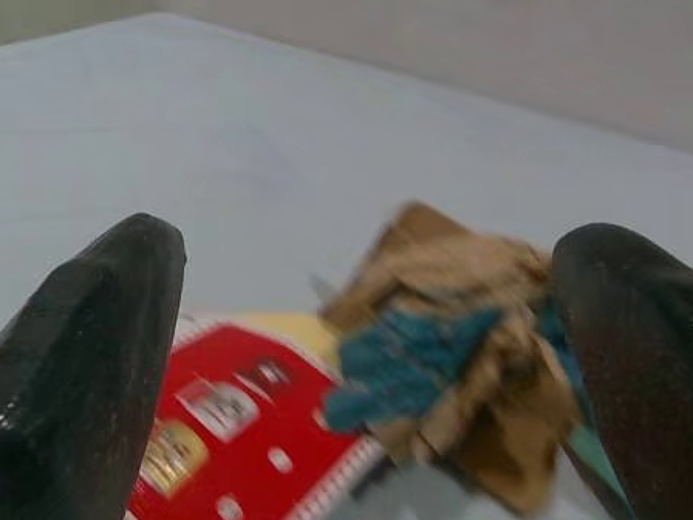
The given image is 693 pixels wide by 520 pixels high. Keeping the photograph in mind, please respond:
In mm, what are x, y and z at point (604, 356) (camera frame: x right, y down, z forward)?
(35, 13, 89)

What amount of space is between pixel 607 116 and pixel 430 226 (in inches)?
26.26

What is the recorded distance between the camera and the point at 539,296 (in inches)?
8.99

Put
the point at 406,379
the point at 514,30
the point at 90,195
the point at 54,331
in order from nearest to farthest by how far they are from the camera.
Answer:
the point at 54,331 → the point at 406,379 → the point at 90,195 → the point at 514,30

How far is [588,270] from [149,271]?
0.202 feet

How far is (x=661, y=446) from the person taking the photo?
0.076 metres

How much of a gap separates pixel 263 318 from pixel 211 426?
2.60 inches

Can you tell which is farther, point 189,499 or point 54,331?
point 189,499

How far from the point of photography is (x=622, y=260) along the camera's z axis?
8.6 centimetres

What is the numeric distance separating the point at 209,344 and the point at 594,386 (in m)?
0.153

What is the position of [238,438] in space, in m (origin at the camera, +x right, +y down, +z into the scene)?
(-0.032, 0.052, 0.185)

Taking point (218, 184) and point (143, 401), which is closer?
point (143, 401)

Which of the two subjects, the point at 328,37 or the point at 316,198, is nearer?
the point at 316,198

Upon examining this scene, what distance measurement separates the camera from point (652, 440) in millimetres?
78

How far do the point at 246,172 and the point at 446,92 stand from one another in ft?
1.566

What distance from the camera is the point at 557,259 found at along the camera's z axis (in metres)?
0.106

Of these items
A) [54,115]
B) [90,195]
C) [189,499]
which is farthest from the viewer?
[54,115]

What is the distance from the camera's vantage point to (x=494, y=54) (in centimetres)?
80.9

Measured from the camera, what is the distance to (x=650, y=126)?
0.835 meters

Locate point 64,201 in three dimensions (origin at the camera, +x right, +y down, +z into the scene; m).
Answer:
(-0.146, -0.030, 0.315)

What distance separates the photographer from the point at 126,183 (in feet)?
1.135

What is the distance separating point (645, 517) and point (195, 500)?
12.2 centimetres

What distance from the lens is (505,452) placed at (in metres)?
0.230
